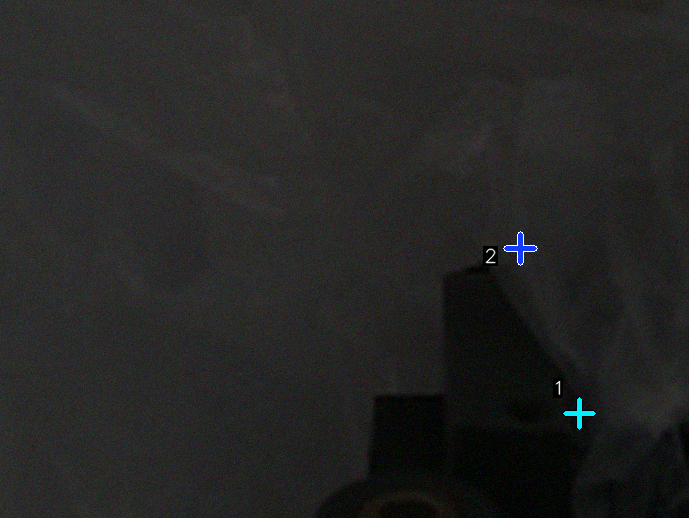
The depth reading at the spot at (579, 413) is 8.5 cm.
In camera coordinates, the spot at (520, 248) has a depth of 9.8 cm.
